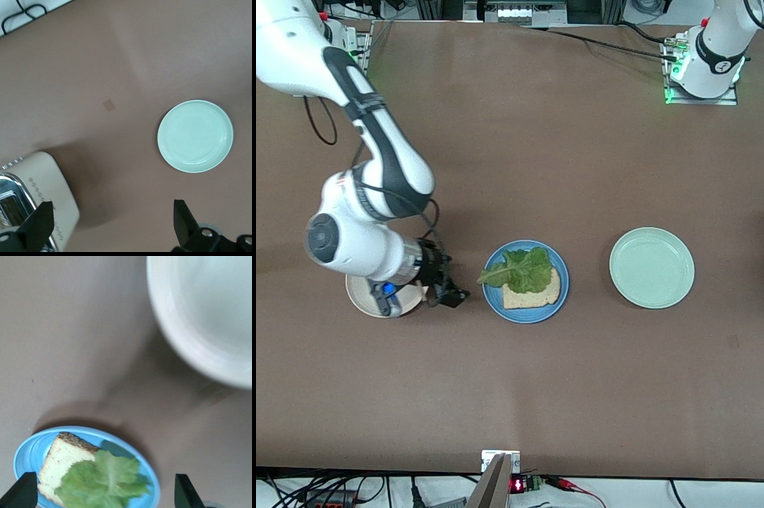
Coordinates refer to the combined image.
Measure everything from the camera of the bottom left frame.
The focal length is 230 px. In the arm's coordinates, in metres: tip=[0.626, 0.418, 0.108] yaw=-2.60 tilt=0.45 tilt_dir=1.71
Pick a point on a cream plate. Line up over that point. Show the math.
Cream plate: at (231, 307)
Where the gripper would land: (131, 396)
Error right in the image ≈ 0.084 m
Error up in the image ≈ 0.097 m
Image right, in the arm's axes = (cos(yaw), sin(yaw)) = (cos(-2.60), sin(-2.60)) = (-0.857, -0.516)
Image up, in the arm's axes = (-sin(yaw), cos(yaw)) = (0.516, -0.857)
Move = error right × image right + error up × image up = 0.084 × (-0.857, -0.516) + 0.097 × (0.516, -0.857) = (-0.022, -0.126) m
New position = tip + move = (0.626, 0.418) + (-0.022, -0.126) = (0.604, 0.292) m
Length of the move = √((-0.022)² + (-0.126)²) = 0.128 m
Already lined up (within 0.02 m)? 0.128 ≥ 0.02, so no
